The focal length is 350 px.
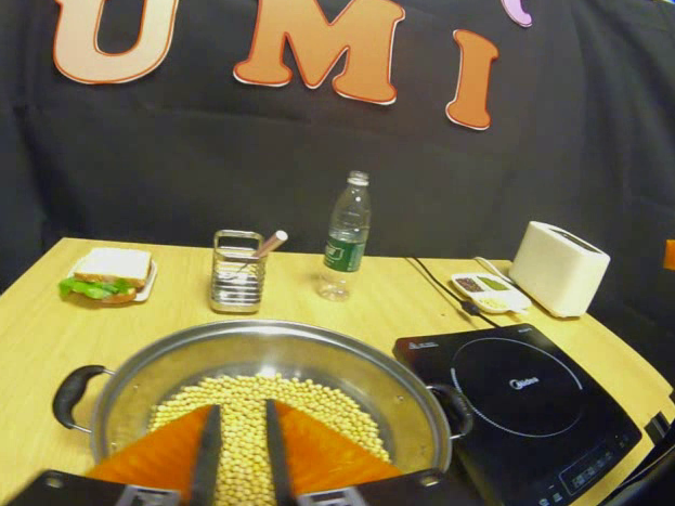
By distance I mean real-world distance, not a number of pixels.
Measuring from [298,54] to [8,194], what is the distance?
0.789 meters

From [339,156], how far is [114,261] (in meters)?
0.555

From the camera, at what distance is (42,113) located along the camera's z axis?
503mm

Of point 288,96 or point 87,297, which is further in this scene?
point 288,96

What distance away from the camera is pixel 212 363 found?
301 mm

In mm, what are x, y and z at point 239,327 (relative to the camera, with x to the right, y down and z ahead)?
(-92, 84, 321)

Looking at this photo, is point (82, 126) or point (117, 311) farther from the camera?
point (82, 126)

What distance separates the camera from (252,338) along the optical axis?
0.325m

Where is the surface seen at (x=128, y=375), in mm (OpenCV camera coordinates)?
(-157, 115, 221)

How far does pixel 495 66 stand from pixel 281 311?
0.907 metres

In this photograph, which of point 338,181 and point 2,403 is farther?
point 338,181

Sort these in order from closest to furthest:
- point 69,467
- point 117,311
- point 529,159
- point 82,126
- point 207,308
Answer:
point 69,467 → point 117,311 → point 207,308 → point 82,126 → point 529,159

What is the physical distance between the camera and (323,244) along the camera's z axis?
2.885 ft

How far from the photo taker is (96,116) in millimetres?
563

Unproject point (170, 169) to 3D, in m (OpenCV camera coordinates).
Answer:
(-0.363, -0.213, 0.682)

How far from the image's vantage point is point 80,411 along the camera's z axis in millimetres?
231

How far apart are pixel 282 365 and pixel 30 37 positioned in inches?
35.76

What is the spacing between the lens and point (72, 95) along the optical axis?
51.4 cm

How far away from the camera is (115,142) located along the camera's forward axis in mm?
609

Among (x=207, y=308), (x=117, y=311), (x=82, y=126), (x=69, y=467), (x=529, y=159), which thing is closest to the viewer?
(x=69, y=467)

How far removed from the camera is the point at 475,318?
0.605 metres

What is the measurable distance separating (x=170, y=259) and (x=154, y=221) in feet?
0.642

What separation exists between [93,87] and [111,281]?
0.511 meters
